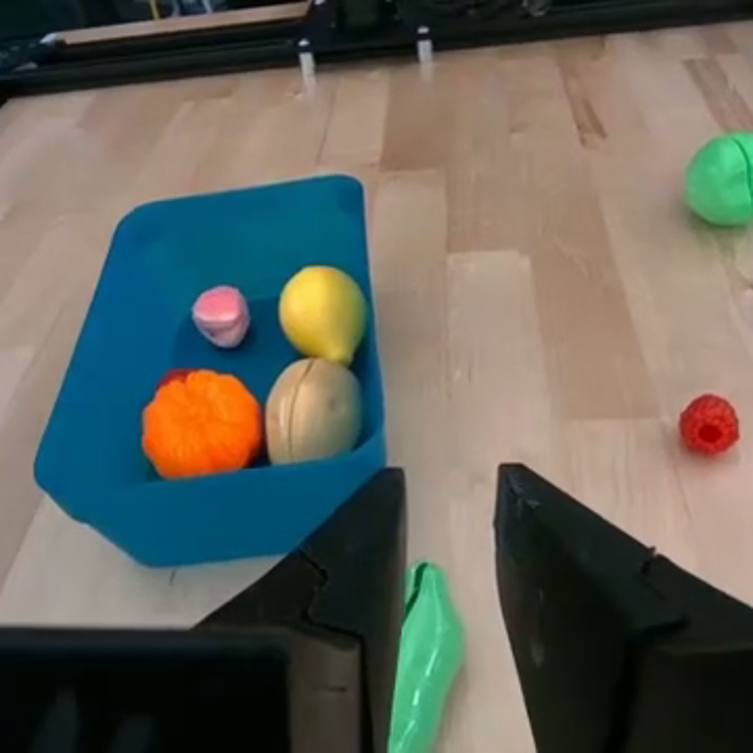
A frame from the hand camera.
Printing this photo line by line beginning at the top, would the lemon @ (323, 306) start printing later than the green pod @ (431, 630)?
no

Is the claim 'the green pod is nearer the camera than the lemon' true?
yes

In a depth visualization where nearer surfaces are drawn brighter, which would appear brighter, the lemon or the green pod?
the green pod

